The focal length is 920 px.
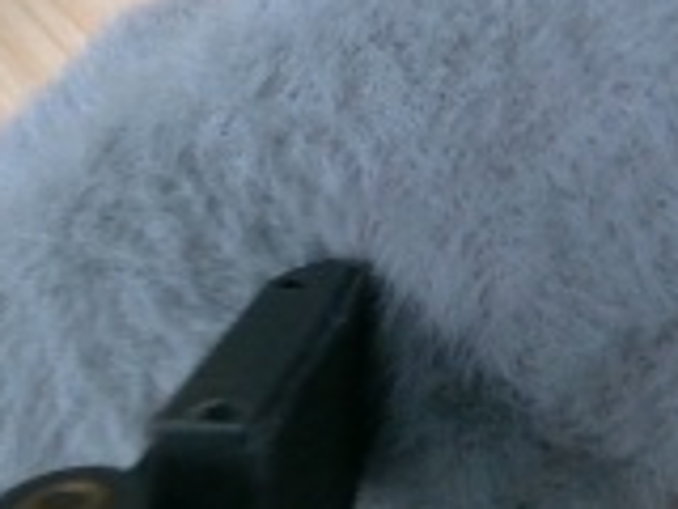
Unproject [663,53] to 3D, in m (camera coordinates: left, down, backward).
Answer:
(-0.031, -0.019, -0.084)

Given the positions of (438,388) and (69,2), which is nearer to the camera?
(438,388)

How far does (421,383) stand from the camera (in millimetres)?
92

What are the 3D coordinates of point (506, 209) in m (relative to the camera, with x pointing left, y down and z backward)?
(-0.016, -0.004, -0.089)

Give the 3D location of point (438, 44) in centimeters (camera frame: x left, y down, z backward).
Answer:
(-1.1, -2.2, -9.6)

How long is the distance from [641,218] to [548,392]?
0.019 metres

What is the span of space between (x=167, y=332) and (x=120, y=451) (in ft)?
0.042

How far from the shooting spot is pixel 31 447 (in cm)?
10.7

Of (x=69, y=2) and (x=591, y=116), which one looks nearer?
(x=591, y=116)

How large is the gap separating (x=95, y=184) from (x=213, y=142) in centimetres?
1.7

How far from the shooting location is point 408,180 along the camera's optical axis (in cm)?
9.5

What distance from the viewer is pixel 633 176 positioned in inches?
3.28

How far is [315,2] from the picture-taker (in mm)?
106

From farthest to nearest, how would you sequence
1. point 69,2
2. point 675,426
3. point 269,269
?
point 69,2 > point 269,269 > point 675,426

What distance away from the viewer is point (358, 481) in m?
0.093

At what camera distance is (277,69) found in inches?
4.17

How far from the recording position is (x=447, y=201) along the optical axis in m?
0.093

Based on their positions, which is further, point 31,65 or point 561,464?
point 31,65

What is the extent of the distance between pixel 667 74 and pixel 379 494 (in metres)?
0.050

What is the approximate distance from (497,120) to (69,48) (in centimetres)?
12.6

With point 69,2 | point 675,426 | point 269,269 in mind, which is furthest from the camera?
point 69,2

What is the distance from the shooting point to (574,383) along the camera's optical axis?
0.275ft
